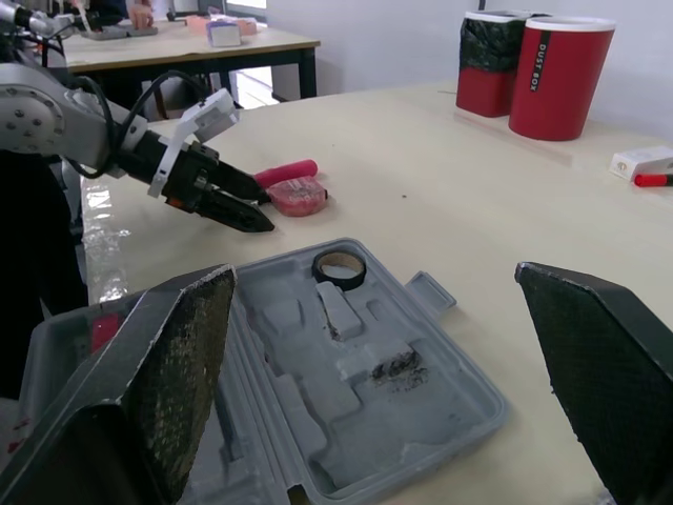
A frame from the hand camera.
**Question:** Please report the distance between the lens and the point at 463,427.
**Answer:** 224 millimetres

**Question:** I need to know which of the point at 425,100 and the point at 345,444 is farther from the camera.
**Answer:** the point at 425,100

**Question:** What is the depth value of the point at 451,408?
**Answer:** 234 millimetres

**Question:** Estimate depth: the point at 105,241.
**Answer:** 398 millimetres

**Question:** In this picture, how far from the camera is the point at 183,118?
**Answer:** 355 millimetres

